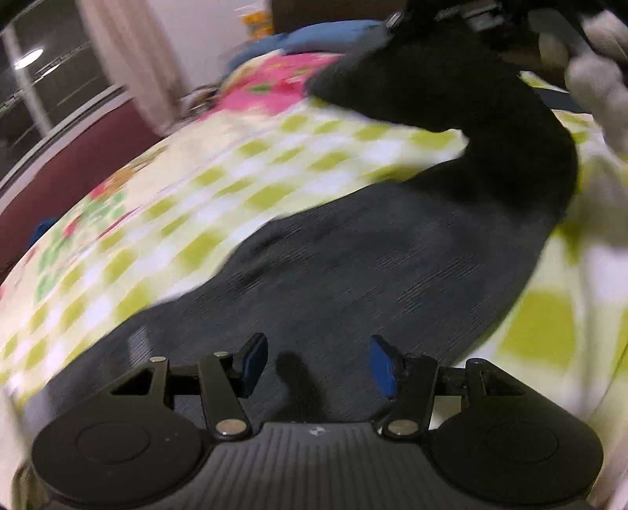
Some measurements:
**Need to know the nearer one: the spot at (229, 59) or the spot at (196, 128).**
spot at (196, 128)

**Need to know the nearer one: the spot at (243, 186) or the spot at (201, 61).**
spot at (243, 186)

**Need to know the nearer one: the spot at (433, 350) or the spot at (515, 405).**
spot at (515, 405)

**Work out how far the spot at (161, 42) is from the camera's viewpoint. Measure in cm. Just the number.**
140.4

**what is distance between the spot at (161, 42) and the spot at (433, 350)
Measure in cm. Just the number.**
242.7

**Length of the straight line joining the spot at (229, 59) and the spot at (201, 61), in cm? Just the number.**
21.9

